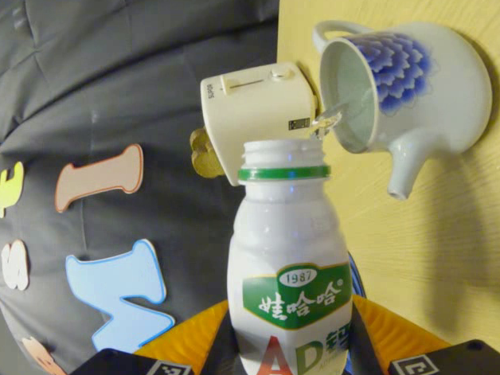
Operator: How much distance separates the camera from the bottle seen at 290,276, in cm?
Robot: 8.1
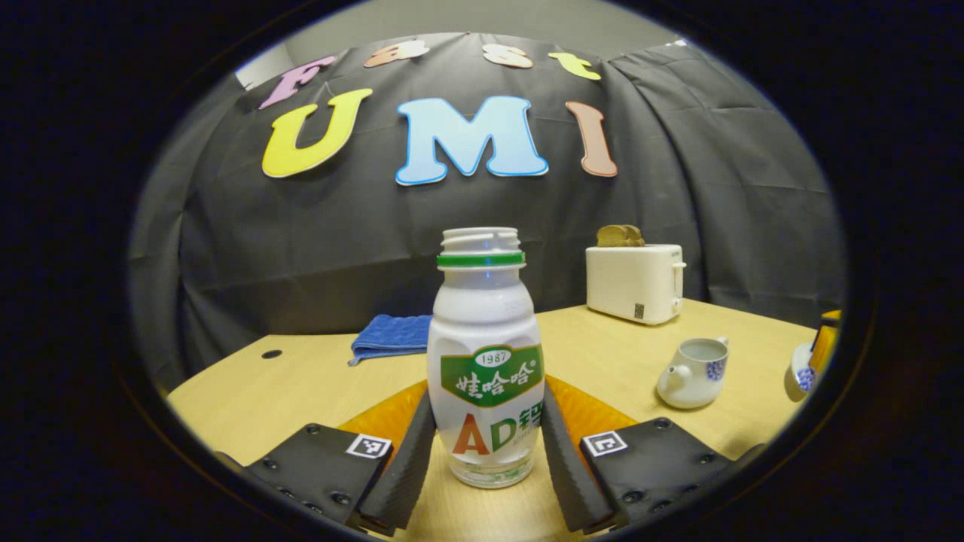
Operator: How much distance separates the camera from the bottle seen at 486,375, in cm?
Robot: 8.2
